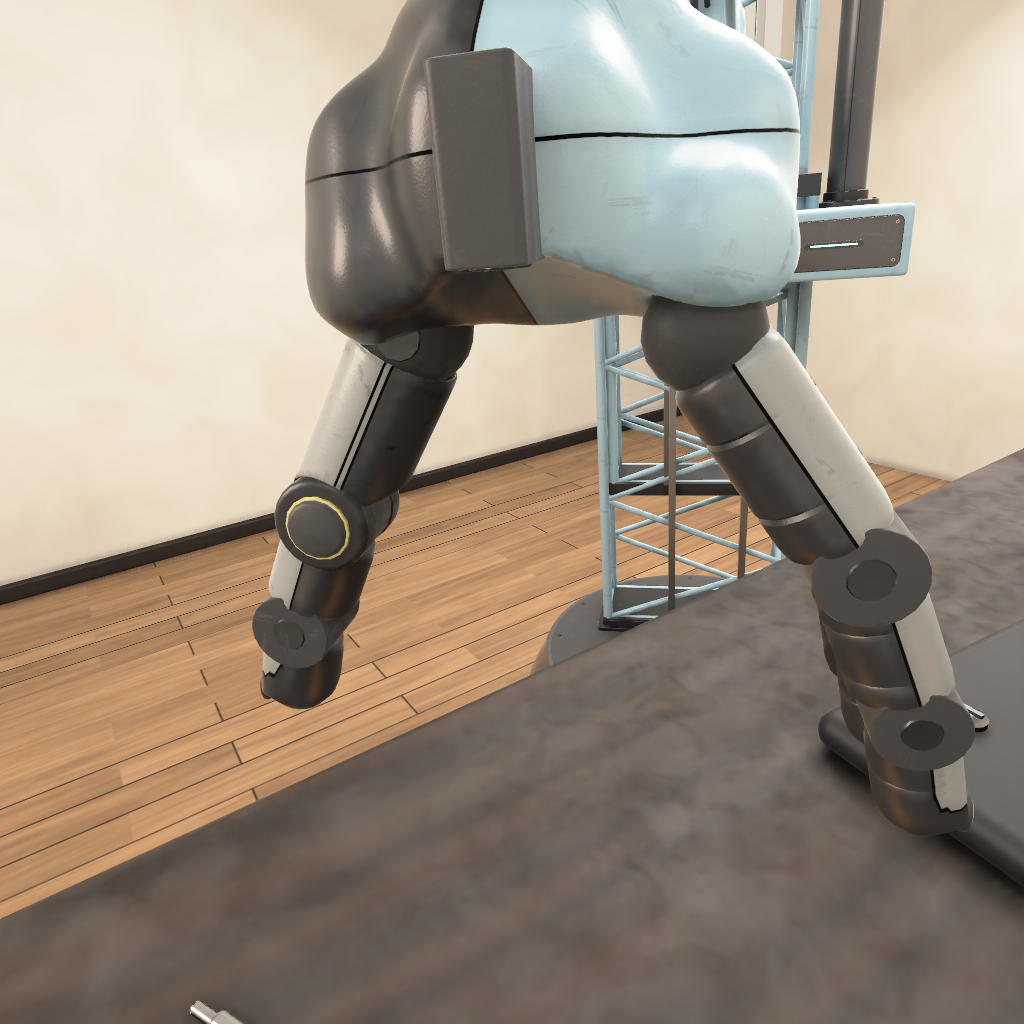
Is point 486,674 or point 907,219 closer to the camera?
point 907,219

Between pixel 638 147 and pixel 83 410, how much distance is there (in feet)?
8.640

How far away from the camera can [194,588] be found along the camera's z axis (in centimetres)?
233.3

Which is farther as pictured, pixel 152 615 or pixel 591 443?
pixel 591 443

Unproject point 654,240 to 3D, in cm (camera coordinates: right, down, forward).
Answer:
(2.6, -4.9, 12.7)

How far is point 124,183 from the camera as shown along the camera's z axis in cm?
221.4

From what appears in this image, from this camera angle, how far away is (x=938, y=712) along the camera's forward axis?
0.510ft

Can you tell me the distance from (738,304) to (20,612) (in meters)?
2.709

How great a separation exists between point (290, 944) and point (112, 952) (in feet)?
0.264

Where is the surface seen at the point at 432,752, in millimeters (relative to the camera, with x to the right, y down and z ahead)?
(-47, 143, 419)

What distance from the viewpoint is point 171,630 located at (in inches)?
82.08

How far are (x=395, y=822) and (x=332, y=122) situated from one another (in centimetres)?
33.0

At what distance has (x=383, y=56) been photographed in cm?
15.4

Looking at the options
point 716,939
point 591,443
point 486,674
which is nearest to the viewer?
point 716,939

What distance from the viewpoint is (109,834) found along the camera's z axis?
4.475 ft

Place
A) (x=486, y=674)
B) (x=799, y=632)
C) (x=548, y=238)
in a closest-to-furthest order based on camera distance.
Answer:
(x=548, y=238) → (x=799, y=632) → (x=486, y=674)

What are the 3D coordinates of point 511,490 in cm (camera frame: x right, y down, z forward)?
(-0.2, -9.0, 295.9)

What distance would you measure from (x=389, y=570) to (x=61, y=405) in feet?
3.877

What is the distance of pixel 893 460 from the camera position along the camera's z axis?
284.1cm

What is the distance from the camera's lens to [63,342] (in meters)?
2.241

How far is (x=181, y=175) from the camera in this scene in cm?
229.1

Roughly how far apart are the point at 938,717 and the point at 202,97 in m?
2.740
